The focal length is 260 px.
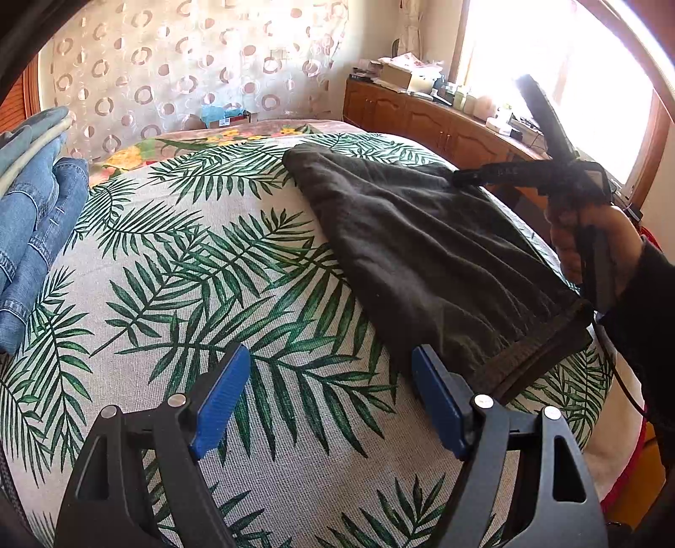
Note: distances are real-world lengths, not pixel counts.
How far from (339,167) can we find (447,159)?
1363 mm

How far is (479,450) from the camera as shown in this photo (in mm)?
48

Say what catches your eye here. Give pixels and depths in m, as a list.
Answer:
- soft charcoal pants (426, 257): 0.172 m
- woven leaf-print cloth (236, 270): 0.160 m

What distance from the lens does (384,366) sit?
129mm

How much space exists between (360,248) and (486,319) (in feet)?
0.308

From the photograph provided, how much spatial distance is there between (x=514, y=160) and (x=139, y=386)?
4.709 ft

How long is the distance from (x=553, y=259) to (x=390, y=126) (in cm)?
169.6

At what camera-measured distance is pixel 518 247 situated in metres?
0.198

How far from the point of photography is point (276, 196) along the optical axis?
221 millimetres

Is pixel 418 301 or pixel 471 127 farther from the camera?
pixel 471 127

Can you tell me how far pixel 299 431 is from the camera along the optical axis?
0.337 feet

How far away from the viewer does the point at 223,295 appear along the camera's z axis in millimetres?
146

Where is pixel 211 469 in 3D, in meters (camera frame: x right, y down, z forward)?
(-0.052, 0.081, 0.084)

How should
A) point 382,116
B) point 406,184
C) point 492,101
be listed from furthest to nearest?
point 382,116 → point 492,101 → point 406,184

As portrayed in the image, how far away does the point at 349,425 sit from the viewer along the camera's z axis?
0.351 feet

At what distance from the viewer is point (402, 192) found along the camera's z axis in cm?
23.4

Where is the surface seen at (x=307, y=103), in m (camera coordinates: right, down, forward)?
(-0.188, -1.424, 1.699)

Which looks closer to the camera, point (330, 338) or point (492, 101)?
point (330, 338)
